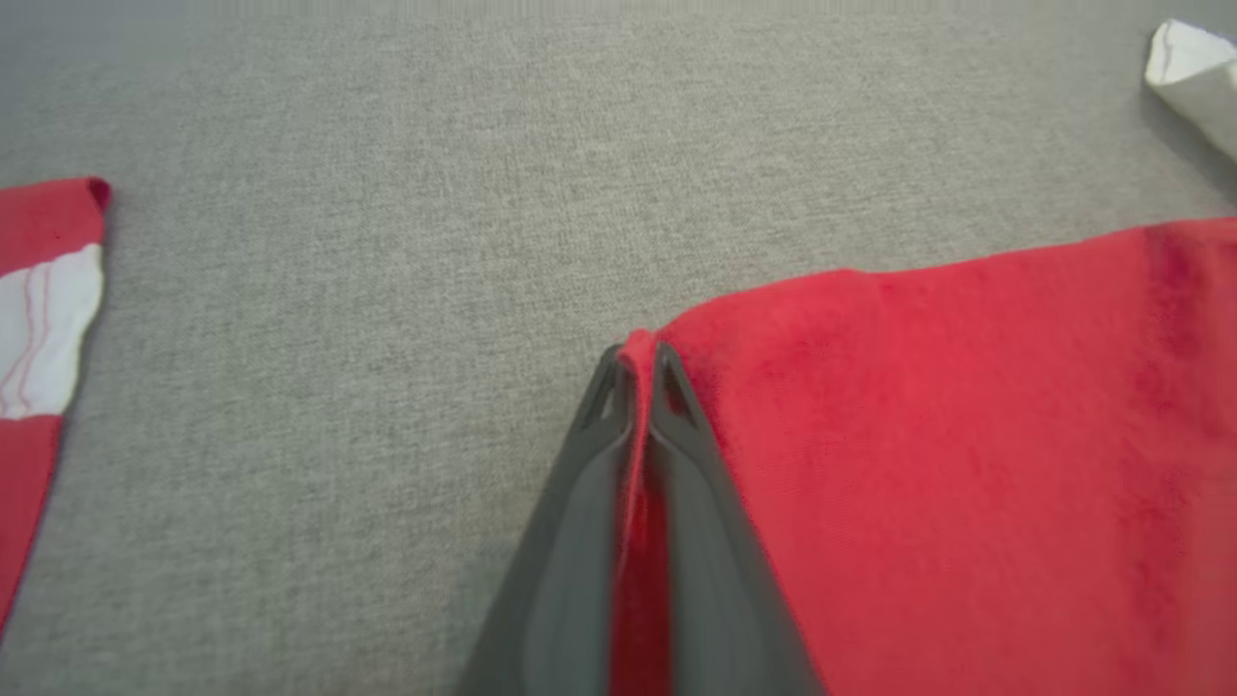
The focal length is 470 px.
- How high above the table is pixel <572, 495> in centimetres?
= 3.0
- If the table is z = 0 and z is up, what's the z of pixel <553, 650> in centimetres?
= 3.8
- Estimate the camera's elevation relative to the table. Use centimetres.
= 9.9
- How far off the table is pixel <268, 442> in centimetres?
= 0.0
